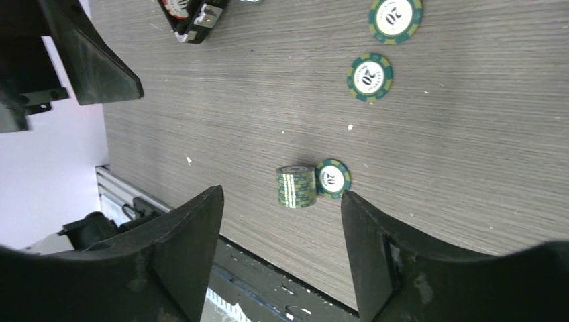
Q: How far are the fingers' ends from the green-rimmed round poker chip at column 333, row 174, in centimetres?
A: The fingertips are 14.5 cm from the green-rimmed round poker chip at column 333, row 174.
